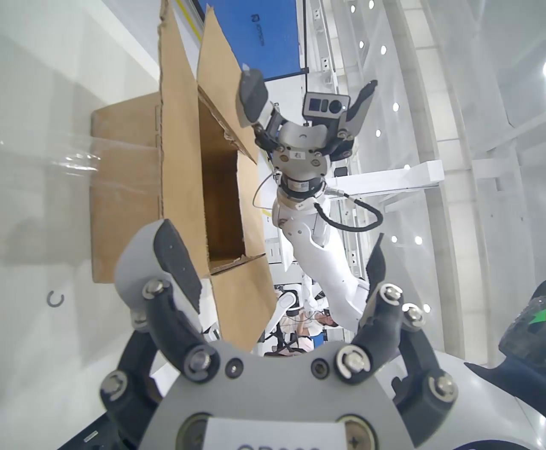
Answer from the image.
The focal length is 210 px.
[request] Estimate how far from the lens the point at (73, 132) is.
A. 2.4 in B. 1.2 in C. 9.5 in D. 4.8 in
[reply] C
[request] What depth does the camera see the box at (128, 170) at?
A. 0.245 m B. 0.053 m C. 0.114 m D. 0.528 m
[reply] A
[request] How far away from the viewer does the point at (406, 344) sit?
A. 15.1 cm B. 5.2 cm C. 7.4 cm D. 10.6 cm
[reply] C
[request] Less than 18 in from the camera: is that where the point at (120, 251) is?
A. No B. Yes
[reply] B
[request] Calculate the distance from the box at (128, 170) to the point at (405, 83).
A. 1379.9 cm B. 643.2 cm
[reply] B
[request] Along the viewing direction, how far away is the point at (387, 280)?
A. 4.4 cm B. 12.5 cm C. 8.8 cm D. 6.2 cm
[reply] C
